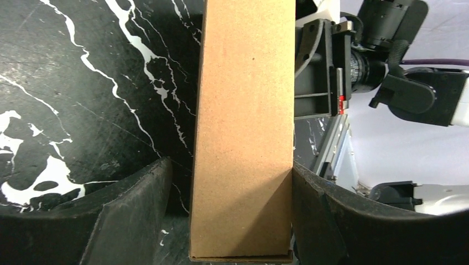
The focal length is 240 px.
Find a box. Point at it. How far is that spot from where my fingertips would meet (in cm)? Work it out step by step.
Where the fingertips would meet: pixel (226, 163), depth ≈ 14.9 cm
Box: pixel (243, 157), depth ≈ 11.4 cm
Ahead = object depth − fingertip depth = 11.4 − 14.9 = -3.5 cm
Right of the fingertips ≈ 0.9 cm
Down from the fingertips ≈ -0.7 cm
Straight-line distance = √(ahead² + right² + down²) = √((-3.5)² + 0.9² + (-0.7)²) = 3.7 cm
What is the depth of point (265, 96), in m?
0.118
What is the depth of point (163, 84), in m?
0.182
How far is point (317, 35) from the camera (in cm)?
23.6
